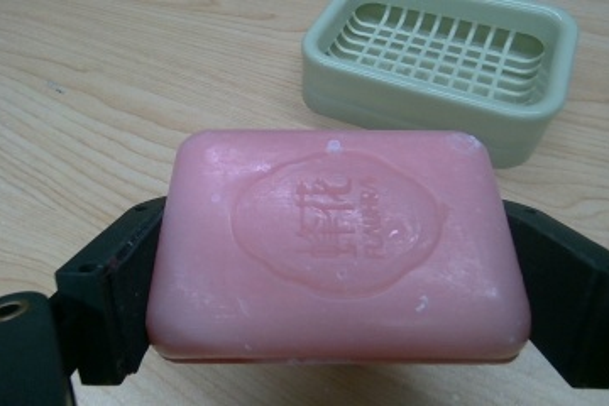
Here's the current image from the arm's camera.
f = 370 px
The longest measurement of the pink soap bar @ (339,246) is around three inches.
For the pink soap bar @ (339,246), the width is two inches.
When the pale green soap dish @ (438,71) and the pink soap bar @ (339,246) are compared by camera distance, the farther is the pale green soap dish.
The z-distance from the camera to the desk @ (68,110) is nine inches.
